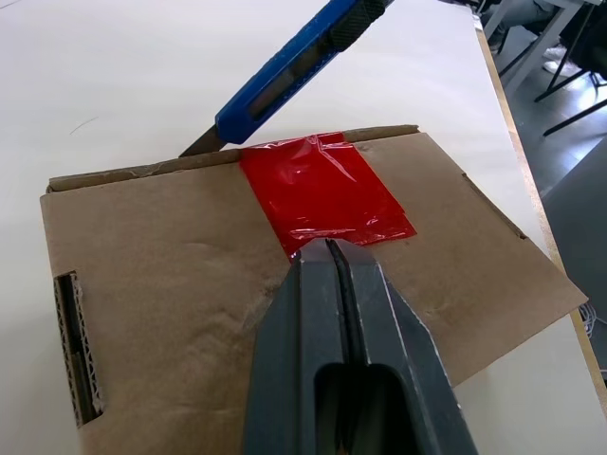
**Question:** Kindly provide the distance between the spot at [108, 431] and the tape at [322, 194].
**Answer:** 9.2 cm

**Question:** how much further is the spot at [386, 142] than the cutter at [284, 80] from the cam
**Answer:** 3.7 cm

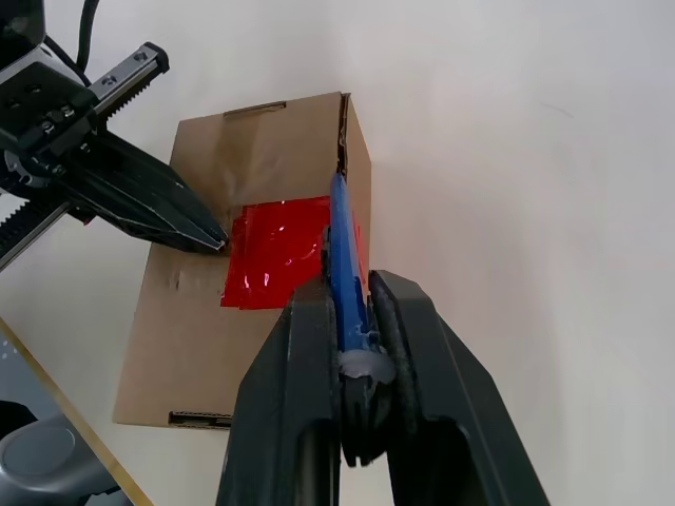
**Question:** Kindly provide the distance between the spot at [235, 281] and the spot at [149, 347].
**Answer:** 3.8 cm

**Question:** how much further is the blue cutter at [343, 240] than the spot at [311, 317] from the cam
**Answer:** 2.5 cm

